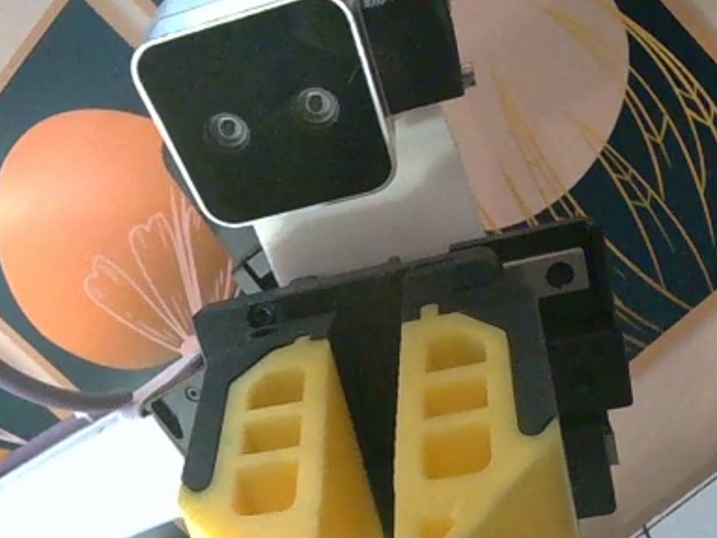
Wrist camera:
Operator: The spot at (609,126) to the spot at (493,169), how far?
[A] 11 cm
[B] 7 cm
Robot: [A] 11 cm
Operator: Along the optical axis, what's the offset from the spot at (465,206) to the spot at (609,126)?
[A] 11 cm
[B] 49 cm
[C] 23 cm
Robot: [B] 49 cm
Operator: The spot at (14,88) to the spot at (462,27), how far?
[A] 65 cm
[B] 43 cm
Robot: [B] 43 cm
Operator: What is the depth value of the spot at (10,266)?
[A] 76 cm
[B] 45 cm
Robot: [A] 76 cm
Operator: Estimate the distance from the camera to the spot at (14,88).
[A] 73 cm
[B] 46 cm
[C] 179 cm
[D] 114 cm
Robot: [A] 73 cm
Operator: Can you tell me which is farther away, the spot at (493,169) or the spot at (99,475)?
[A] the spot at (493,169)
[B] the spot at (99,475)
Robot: [A] the spot at (493,169)
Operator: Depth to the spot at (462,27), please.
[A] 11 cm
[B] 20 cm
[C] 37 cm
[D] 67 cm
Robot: [D] 67 cm
